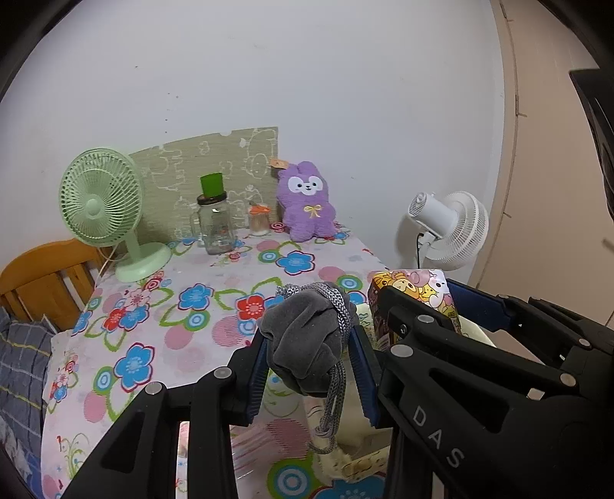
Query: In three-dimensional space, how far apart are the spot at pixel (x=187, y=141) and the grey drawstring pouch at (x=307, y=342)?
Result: 622 millimeters
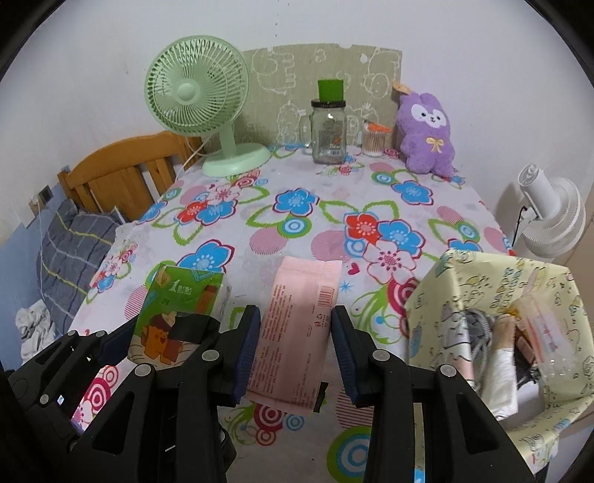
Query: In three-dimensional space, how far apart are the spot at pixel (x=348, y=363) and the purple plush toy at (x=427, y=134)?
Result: 499 millimeters
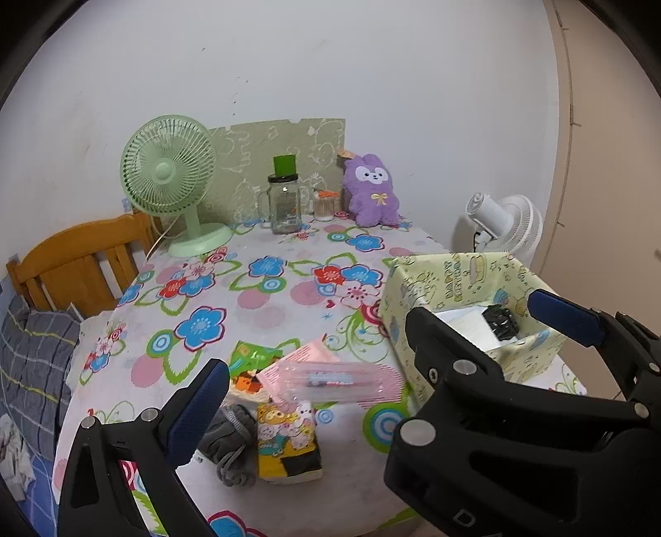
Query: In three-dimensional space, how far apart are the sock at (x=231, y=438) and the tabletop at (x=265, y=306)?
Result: 220 millimeters
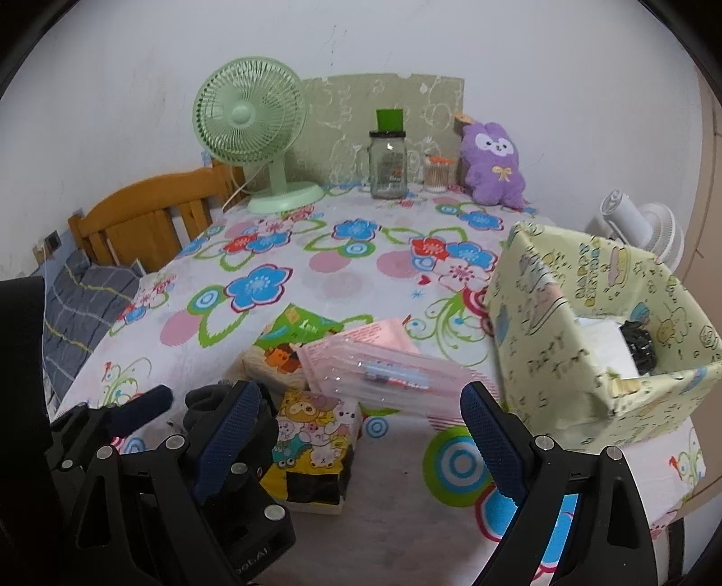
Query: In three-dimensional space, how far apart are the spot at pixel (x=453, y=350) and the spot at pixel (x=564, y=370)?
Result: 123 millimeters
